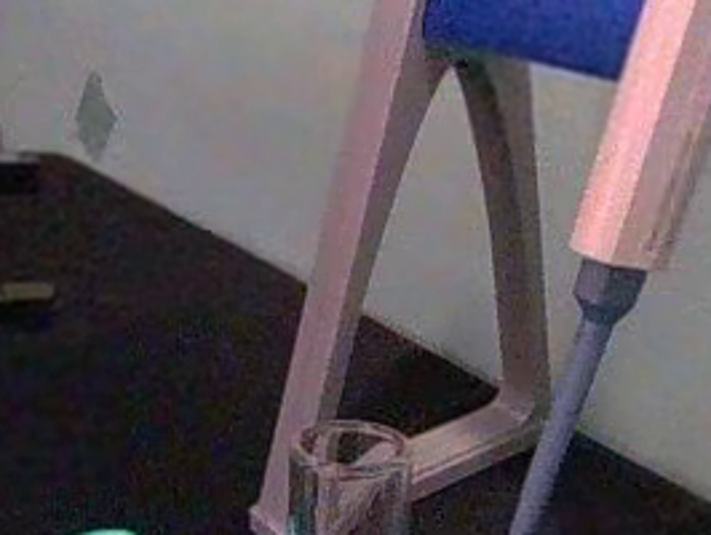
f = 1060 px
Estimate the distance between the camera and point (666, 383). -> Depth: 0.481 meters.
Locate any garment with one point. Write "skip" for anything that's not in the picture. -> skip
Where in the image can you see a tube? Write "skip" for anything that's not in the picture. -> (348, 517)
